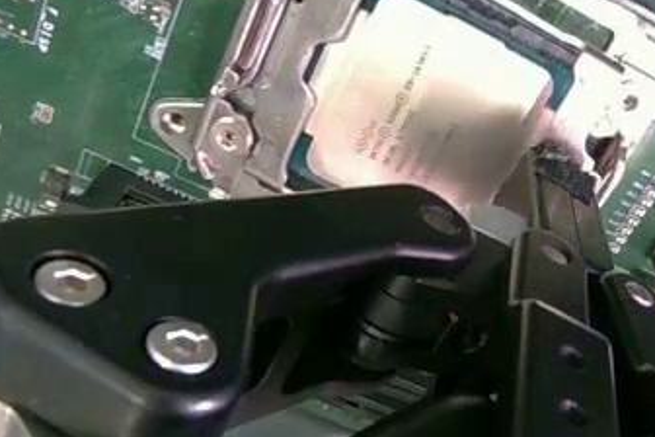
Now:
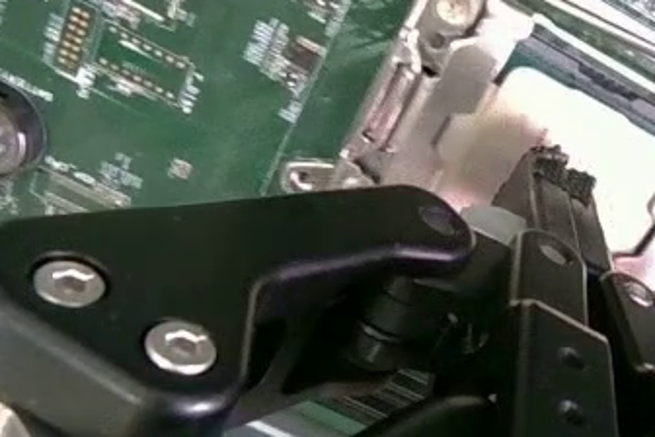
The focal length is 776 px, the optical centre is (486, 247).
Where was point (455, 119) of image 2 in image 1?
[326, 49]
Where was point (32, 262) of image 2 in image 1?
on the gripper
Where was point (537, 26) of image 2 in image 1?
out of view
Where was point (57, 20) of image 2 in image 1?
out of view
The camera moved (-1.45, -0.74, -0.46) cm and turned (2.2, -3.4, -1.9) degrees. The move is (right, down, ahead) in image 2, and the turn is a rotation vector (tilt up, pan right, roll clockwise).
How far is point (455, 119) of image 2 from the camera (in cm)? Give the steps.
Same point in image 1: (326, 49)
Lens distortion: small
Without the rotation = (326, 49) rotated by (-2.2, 3.4, 1.9) degrees = (381, 78)
Parallax in x = 381 - 455 = -74 px
Pixels from centre = 381 - 486 = -105 px
Depth = (focal length * move right - pixels from centre * move ahead) / parallax = (776 * (-1.45) - (-105) * (-0.46)) / (-74) = (-1125.2 - 48.3) / (-74) = -1173.5 / (-74) = 15.9 cm
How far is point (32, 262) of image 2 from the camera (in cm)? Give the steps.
Same point in image 1: it moves with the camera, so can't triangulate
Depth ≈ 7.4 cm
